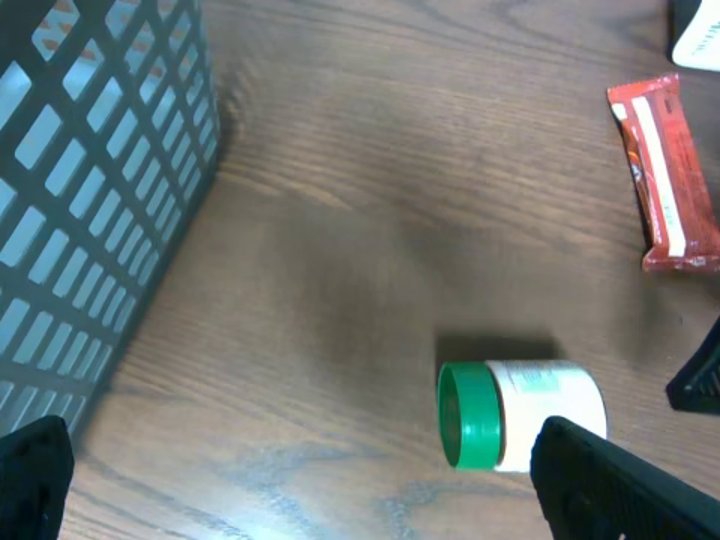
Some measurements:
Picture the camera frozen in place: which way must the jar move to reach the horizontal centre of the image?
left

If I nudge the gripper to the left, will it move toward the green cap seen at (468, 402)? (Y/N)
N

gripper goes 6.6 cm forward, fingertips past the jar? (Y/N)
N

